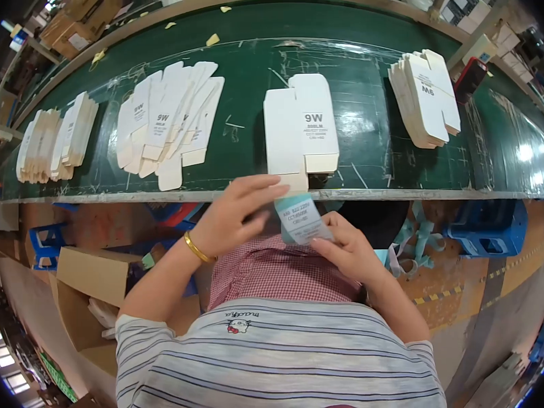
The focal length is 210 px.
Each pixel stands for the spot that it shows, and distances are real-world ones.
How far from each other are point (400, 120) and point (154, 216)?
796 mm

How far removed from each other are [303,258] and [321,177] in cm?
15.3

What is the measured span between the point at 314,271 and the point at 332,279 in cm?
3.3

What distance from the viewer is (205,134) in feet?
1.321

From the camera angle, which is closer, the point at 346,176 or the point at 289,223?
the point at 289,223

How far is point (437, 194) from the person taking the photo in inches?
14.37

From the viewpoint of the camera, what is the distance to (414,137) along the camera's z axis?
1.137ft

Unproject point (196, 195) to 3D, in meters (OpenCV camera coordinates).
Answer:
(-0.150, -0.016, 0.397)

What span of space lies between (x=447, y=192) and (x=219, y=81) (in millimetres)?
599

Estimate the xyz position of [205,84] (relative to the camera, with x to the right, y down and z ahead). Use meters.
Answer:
(-0.155, -0.277, 0.409)

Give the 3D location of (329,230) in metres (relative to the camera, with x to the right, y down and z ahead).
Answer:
(0.078, 0.036, 0.276)

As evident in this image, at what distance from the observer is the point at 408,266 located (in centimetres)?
103.1

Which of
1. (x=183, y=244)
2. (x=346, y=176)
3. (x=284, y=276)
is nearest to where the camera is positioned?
(x=183, y=244)

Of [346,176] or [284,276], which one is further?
[346,176]

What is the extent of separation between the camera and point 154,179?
403mm

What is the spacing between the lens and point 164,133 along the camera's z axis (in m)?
0.396

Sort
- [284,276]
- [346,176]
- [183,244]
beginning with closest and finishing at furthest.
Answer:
[183,244] → [284,276] → [346,176]

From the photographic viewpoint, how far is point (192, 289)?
3.480ft

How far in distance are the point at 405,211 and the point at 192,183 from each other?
0.547 m

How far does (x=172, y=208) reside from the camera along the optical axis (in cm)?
66.9

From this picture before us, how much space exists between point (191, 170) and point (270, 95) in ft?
0.706

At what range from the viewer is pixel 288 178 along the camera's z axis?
13.52 inches
